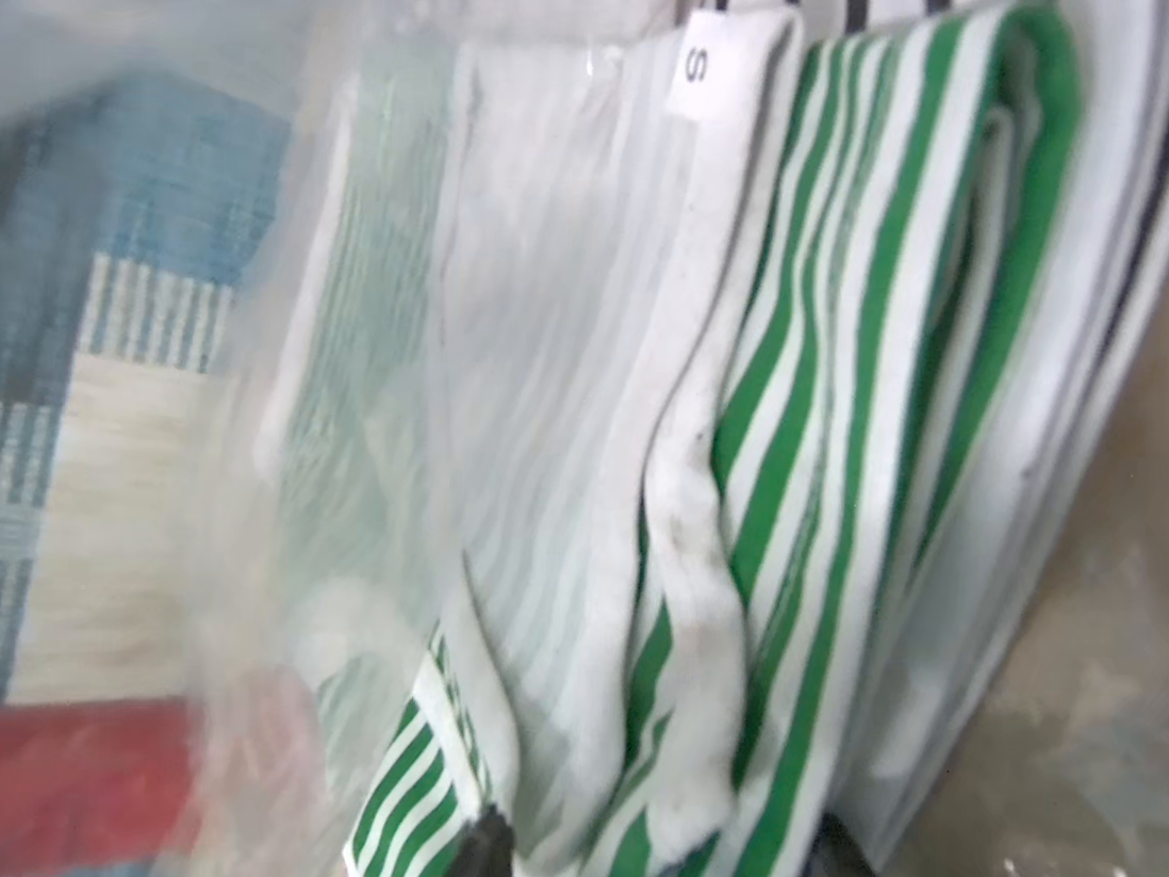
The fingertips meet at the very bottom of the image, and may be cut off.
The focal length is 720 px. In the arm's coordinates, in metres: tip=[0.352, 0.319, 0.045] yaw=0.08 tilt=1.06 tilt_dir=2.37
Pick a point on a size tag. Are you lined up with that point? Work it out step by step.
Size tag: pixel (714, 60)
Where the gripper would land, going straight down: (683, 843)
Error right in the image ≈ 0.010 m
Error up in the image ≈ 0.111 m
Image right, in the arm's axes = (cos(yaw), sin(yaw)) = (cos(0.08), sin(0.08)) = (0.997, 0.080)
Image up, in the arm's axes = (-sin(yaw), cos(yaw)) = (-0.080, 0.997)
Move = error right * image right + error up * image up = 0.010 * (0.997, 0.080) + 0.111 * (-0.080, 0.997) = (0.001, 0.111) m
Target = tip + move = (0.352, 0.319) + (0.001, 0.111) = (0.353, 0.430) m
Length of the move = sqrt(0.001^2 + 0.111^2) = 0.111 m
Lined up (within 0.02 m)? 0.111 >= 0.02, so no
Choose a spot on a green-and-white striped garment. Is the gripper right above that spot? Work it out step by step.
Green-and-white striped garment: pixel (927, 144)
Where the gripper would land, going straight down: (683, 843)
Error right in the image ≈ 0.042 m
Error up in the image ≈ 0.081 m
Image right, in the arm's axes = (cos(yaw), sin(yaw)) = (cos(0.08), sin(0.08)) = (0.997, 0.080)
Image up, in the arm's axes = (-sin(yaw), cos(yaw)) = (-0.080, 0.997)
Move = error right * image right + error up * image up = 0.042 * (0.997, 0.080) + 0.081 * (-0.080, 0.997) = (0.035, 0.084) m
Target = tip + move = (0.352, 0.319) + (0.035, 0.084) = (0.387, 0.403) m
Length of the move = sqrt(0.035^2 + 0.084^2) = 0.091 m
Lined up (within 0.02 m)? 0.091 >= 0.02, so no
